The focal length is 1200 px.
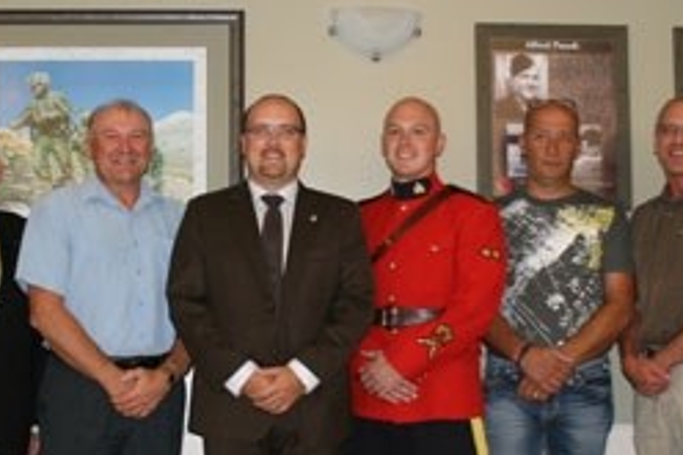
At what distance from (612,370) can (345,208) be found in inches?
52.7

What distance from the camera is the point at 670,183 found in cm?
386

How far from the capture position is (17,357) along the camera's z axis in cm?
349

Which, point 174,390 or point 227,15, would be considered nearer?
point 174,390

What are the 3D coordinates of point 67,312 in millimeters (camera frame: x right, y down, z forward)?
(-783, 244, 3421)

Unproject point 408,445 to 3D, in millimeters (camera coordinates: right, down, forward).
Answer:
(194, 626, 3432)

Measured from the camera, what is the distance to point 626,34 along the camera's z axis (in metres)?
4.36

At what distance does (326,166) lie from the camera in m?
4.26

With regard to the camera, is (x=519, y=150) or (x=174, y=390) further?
(x=519, y=150)

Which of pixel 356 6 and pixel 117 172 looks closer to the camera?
pixel 117 172

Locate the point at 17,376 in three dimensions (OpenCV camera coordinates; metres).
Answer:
(-0.94, 0.43, 3.48)

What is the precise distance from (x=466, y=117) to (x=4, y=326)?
1.78 m

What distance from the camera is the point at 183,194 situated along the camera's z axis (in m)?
4.18

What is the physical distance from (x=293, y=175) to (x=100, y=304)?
67 cm

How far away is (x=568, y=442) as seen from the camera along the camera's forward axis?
3711 mm

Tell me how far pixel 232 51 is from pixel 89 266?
1.11 meters

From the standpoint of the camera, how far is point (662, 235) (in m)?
3.75

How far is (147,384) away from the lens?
11.1ft

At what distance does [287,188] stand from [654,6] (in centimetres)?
176

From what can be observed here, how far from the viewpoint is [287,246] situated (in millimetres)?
3339

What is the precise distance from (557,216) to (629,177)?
67 centimetres
